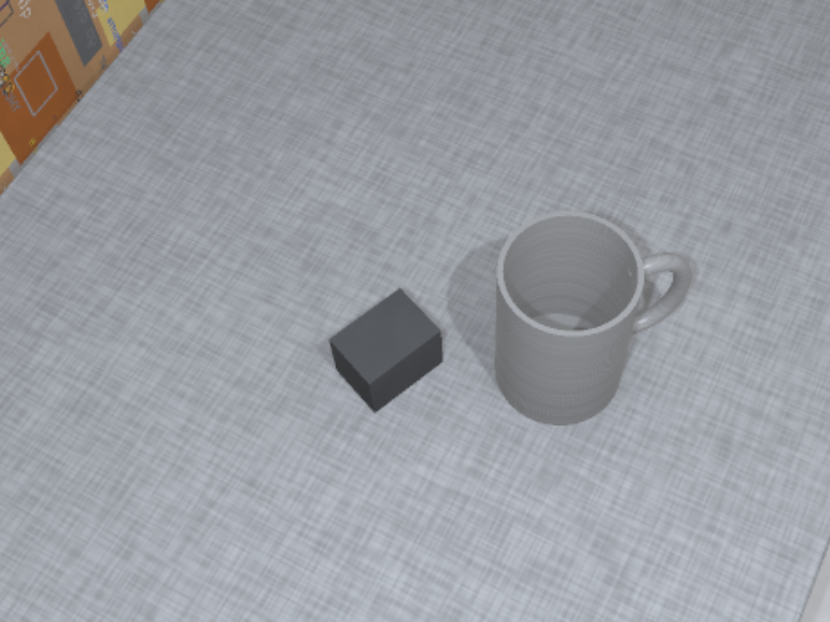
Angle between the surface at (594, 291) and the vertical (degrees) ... 0
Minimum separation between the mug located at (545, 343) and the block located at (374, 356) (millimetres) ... 30
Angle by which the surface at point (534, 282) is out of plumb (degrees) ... 0
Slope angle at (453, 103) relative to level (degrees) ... 0
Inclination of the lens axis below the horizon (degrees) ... 61
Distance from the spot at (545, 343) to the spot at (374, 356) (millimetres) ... 110
